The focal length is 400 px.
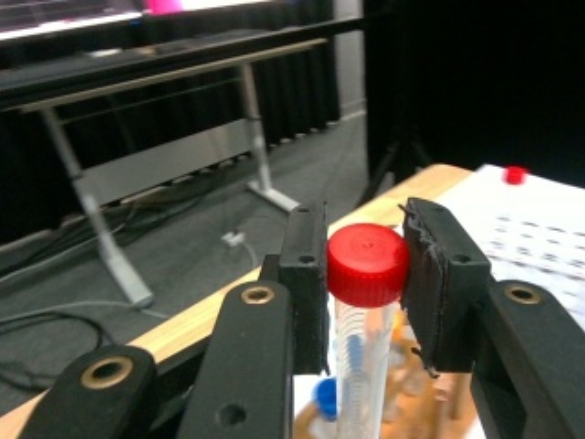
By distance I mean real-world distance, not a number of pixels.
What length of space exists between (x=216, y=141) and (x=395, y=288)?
179.8cm

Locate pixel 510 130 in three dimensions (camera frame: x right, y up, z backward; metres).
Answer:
(0.677, 0.275, -1.168)

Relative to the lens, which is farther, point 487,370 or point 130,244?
point 130,244

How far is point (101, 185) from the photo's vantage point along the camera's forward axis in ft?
5.280

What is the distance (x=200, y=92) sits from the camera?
6.632ft

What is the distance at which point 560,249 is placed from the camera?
0.349 metres

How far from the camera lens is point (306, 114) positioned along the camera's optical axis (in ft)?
8.405

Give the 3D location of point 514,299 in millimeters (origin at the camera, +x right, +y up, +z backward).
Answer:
(39, -14, -65)

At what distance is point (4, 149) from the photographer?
1.761m

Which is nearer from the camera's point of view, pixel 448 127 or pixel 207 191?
pixel 448 127

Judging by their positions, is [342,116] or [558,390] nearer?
[558,390]

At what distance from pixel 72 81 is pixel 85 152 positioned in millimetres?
978

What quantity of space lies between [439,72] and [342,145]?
45.08 inches

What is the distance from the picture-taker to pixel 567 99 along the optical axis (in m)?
0.971

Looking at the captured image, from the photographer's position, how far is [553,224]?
1.249ft

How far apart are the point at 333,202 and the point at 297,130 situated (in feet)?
2.833

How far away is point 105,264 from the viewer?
66.78 inches

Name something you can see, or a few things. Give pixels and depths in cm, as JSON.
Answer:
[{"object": "red-capped tube", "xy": [366, 302], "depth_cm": 8.7}]
